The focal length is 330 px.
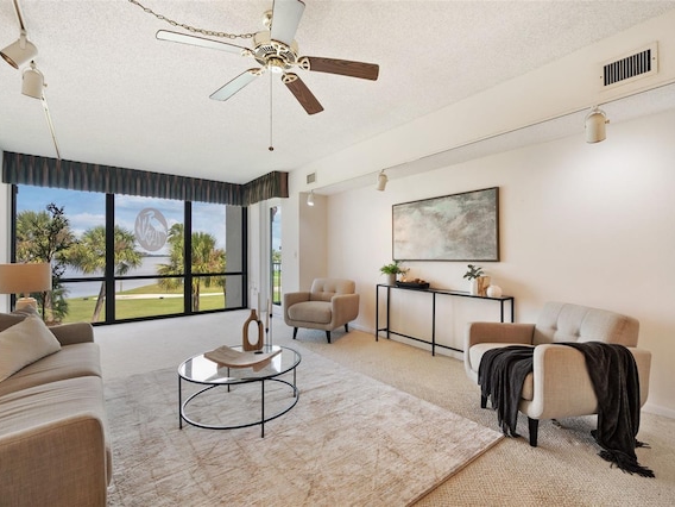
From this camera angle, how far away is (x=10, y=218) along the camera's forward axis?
5.00 metres

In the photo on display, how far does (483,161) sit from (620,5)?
175 centimetres

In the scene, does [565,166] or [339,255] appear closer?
[565,166]

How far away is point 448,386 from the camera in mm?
2941

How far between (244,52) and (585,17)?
2.05 m

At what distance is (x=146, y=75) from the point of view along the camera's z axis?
271cm

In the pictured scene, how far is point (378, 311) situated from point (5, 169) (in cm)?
553

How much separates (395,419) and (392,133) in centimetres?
293

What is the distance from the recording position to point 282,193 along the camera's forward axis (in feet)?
18.9

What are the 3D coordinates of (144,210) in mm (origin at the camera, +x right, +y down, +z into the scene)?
(-3423, -773, 6080)

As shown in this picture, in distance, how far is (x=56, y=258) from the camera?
17.5 feet

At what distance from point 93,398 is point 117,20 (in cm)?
220

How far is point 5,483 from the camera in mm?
1092

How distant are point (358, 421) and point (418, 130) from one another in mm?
2816

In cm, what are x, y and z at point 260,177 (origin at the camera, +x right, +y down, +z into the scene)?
(-141, -140, 623)

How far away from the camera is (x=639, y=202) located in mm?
2463

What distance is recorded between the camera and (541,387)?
189 cm

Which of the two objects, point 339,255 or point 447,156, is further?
point 339,255

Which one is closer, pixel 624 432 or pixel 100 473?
pixel 100 473

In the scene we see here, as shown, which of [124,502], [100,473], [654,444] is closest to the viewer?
[100,473]

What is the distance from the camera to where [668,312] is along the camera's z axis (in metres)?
2.33

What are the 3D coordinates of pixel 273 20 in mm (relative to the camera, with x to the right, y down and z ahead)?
(-309, -1144, 1650)

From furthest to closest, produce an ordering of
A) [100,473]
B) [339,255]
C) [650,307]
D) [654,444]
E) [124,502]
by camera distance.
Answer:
1. [339,255]
2. [650,307]
3. [654,444]
4. [124,502]
5. [100,473]
